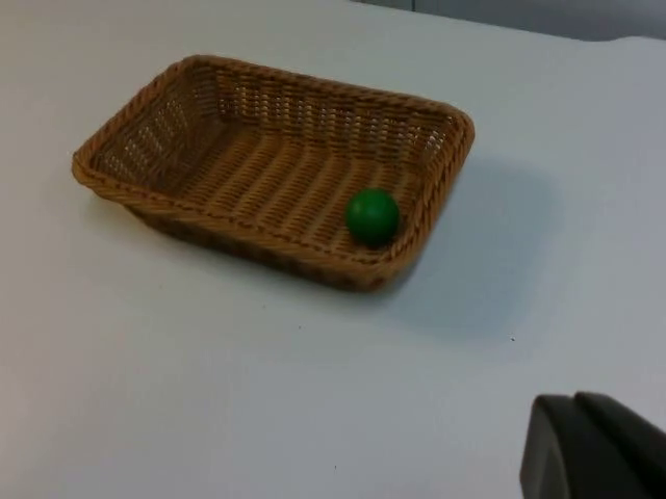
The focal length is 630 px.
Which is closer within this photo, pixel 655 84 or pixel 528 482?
pixel 528 482

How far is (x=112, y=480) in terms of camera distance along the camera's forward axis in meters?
0.401

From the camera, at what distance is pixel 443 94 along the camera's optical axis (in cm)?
65.0

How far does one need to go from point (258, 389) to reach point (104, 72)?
457 millimetres

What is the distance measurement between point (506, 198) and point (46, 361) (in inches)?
15.27

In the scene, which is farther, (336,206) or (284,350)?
(336,206)

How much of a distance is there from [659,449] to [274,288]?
410 mm

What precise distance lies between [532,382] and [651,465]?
34.9 cm

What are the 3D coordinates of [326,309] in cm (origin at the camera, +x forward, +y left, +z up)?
(47.9, 0.4, -3.2)

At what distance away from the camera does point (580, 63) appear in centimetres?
67.1

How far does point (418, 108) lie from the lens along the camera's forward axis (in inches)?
21.17

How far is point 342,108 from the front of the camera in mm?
568

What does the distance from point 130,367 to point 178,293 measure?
2.76 inches

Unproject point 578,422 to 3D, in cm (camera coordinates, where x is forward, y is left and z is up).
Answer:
(10.5, -4.0, -2.5)

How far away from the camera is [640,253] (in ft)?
1.632

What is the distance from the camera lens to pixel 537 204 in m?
0.539

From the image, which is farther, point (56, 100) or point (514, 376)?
point (56, 100)

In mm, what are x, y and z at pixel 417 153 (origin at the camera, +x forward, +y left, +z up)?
(560, -76, 101)

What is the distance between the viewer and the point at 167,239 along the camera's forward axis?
0.537 m

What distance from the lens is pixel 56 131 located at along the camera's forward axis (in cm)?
64.6

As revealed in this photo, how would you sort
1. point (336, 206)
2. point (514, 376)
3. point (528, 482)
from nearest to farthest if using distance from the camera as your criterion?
1. point (528, 482)
2. point (514, 376)
3. point (336, 206)

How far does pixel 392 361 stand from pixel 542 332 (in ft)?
0.359

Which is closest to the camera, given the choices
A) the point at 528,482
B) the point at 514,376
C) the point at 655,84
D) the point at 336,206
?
the point at 528,482
